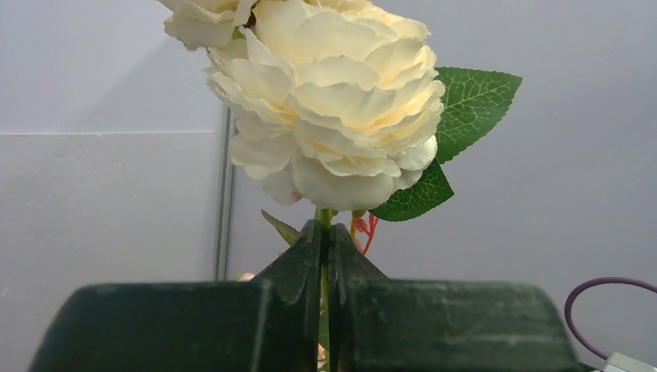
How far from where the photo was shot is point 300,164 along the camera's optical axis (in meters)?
0.091

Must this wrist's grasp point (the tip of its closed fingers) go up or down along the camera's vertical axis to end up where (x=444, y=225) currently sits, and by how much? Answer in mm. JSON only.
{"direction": "down", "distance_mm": 55}

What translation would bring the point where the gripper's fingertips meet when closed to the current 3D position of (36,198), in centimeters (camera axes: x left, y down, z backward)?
(37.6, -0.5, -28.1)

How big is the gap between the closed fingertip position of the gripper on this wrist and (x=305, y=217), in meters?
0.606

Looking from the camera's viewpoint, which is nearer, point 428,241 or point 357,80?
point 357,80

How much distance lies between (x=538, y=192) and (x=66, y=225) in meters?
0.767

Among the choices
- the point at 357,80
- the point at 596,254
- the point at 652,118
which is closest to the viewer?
the point at 357,80

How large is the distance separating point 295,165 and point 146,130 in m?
0.574

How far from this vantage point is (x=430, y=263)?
68.0cm

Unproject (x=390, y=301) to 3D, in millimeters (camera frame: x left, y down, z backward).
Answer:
(-6, 11, -33)

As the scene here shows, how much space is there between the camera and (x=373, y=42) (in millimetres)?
87

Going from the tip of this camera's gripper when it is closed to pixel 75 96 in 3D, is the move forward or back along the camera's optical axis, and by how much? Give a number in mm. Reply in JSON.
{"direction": "forward", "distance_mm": 303}

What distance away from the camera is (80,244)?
1.630 ft

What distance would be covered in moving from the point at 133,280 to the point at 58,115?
312 mm

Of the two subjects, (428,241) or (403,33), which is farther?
(428,241)

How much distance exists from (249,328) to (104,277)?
2.101 feet

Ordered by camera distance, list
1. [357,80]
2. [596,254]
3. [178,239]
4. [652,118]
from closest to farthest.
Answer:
[357,80] → [652,118] → [596,254] → [178,239]

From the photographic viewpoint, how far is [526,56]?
0.583m

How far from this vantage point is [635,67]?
54.0 centimetres

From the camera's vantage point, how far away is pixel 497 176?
0.620 meters

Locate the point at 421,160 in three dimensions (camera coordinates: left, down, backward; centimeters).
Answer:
(-2.7, -0.8, -9.8)

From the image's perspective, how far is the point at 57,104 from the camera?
434mm

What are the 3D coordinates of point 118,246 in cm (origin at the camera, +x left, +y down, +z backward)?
(35.3, 9.9, -55.9)

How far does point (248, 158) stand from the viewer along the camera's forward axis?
0.322ft

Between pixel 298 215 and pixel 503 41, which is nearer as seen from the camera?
pixel 503 41

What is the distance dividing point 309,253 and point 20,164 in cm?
48.3

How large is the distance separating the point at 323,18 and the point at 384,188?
0.048 metres
